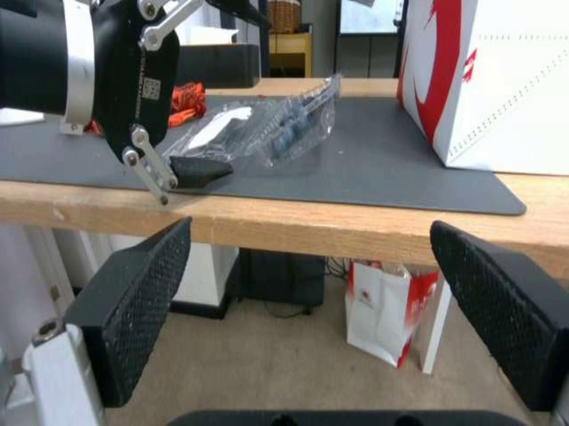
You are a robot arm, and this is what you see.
Question: Depth check: is point x=67, y=245 in front of point x=435, y=347 from the camera's point of view?
Answer: No

Question: Depth check: is point x=106, y=390 in front of point x=453, y=325 from the camera's point of view?
Answer: Yes

Question: Depth check: is point x=111, y=102 in front of point x=397, y=355 from the camera's point of view?
Answer: Yes

Question: Judging from the image, how far is point x=435, y=347 from point x=72, y=245? Round it.
Answer: 143 centimeters

Question: Estimate the distance from the camera to point x=72, y=245. Round it.
Answer: 118 centimeters

